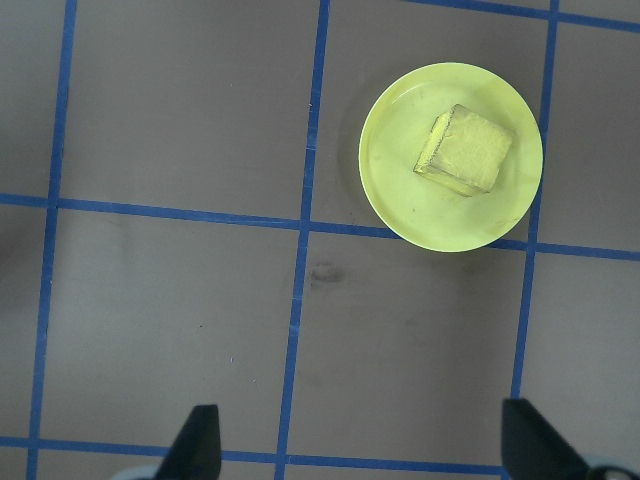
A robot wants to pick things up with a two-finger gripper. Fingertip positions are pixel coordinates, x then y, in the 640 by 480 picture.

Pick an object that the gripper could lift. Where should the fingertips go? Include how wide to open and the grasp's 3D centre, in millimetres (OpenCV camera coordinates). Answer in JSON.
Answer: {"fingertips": [[416, 138], [502, 169]], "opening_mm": 88, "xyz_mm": [129, -80, 436]}

